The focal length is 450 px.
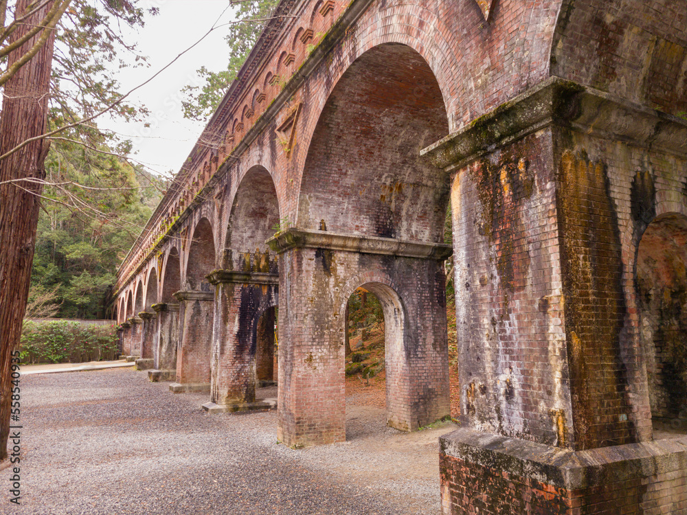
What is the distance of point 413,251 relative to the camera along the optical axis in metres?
9.44

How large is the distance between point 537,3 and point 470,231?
2.02m

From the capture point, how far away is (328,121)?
8.27 meters

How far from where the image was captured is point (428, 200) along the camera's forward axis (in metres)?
9.69

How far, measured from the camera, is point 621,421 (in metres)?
3.51

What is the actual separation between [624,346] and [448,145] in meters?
2.37

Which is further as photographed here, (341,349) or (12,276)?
(341,349)

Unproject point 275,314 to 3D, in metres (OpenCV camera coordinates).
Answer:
(-3.15, 2.67, 21.17)

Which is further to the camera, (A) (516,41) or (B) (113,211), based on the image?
(B) (113,211)

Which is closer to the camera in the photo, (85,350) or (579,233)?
(579,233)

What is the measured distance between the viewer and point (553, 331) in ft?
11.4

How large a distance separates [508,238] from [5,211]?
656 centimetres

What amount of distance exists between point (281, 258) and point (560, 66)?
6.39 m

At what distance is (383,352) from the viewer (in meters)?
17.1

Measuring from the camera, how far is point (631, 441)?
3.55 metres

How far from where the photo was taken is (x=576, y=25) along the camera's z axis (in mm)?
3750

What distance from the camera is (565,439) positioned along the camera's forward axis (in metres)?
3.32

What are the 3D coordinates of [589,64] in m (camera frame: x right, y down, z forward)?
(2.12, -1.66, 3.91)

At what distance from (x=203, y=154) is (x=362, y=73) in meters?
11.3

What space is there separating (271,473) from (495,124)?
5.60 meters

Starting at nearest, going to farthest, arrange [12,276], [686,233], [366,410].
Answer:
[686,233]
[12,276]
[366,410]

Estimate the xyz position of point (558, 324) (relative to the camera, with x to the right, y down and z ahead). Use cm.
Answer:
(163, 51, 344)

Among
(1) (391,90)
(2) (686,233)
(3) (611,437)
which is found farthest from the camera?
(1) (391,90)
